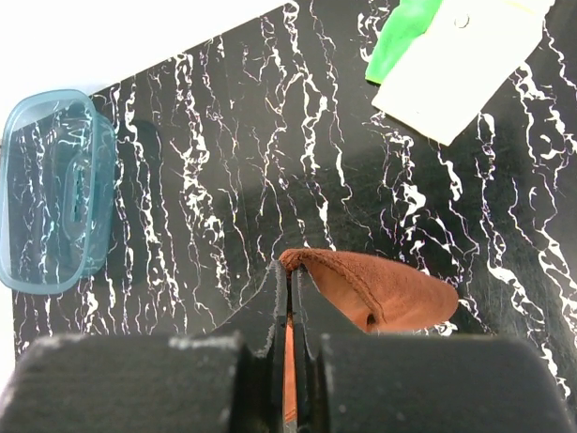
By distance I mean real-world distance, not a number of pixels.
The segment joining the spot at pixel (148, 239) and the spot at pixel (157, 327) has a length of 15.2 centimetres.
From where the picture was taken, the spot at pixel (445, 172) is about 47.1 centimetres away.
From the spot at pixel (36, 105) to the spot at pixel (445, 172) it is 74.2 centimetres.
The scene depth at the spot at pixel (68, 158) is 75.3 centimetres.
Relative to the camera, the spot at pixel (172, 101) sits at a depth of 66.3 centimetres.
The range from the camera to the spot at pixel (148, 239) is 65.3 centimetres.
The scene depth at the spot at pixel (390, 45) is 50.1 centimetres.
From the lens, the spot at pixel (36, 105) is about 70.7 centimetres away.
